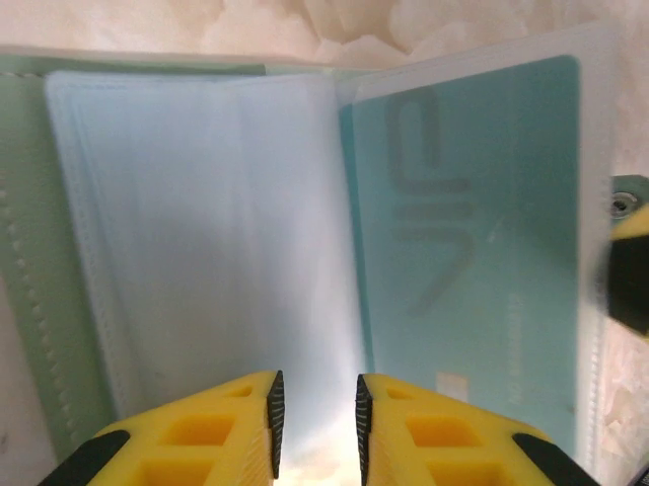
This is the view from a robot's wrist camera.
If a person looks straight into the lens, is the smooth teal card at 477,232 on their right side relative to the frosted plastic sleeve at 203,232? no
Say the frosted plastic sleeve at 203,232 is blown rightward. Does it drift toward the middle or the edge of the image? the middle
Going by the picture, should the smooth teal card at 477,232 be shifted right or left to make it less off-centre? left
